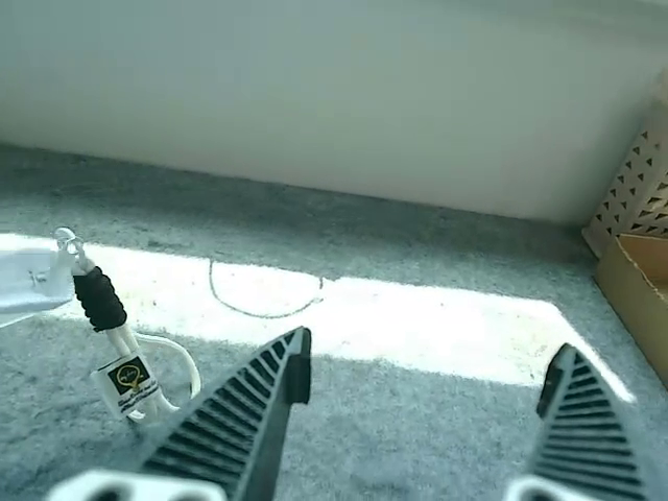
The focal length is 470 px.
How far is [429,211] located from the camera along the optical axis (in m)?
0.532

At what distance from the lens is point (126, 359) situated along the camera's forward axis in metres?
0.243

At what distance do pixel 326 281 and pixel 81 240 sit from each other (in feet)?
0.681

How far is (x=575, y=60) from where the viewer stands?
1.452ft

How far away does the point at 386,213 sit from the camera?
512 millimetres

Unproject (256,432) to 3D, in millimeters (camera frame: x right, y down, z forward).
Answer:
(-17, 34, 90)

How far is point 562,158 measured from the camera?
50.5 cm

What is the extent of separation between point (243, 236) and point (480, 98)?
26.7 centimetres

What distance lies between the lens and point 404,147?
1.633 feet

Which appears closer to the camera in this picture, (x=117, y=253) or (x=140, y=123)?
(x=117, y=253)

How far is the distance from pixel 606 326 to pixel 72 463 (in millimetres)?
420

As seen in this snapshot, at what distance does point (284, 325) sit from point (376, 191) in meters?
0.229

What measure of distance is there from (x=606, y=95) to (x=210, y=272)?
0.412 meters

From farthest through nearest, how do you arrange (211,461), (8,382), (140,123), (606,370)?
(140,123) → (606,370) → (8,382) → (211,461)

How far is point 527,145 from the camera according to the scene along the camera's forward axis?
19.53 inches

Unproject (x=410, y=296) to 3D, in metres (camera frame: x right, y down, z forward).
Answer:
(0.056, 0.040, 0.408)

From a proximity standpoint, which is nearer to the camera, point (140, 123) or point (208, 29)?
point (208, 29)

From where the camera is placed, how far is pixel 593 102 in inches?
18.40

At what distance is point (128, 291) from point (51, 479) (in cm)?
14.6

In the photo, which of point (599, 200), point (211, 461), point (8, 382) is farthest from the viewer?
point (599, 200)

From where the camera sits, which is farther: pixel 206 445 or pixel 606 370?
pixel 606 370

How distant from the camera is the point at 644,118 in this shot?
18.68 inches

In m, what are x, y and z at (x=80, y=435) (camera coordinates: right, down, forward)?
(-0.149, 0.104, 0.265)
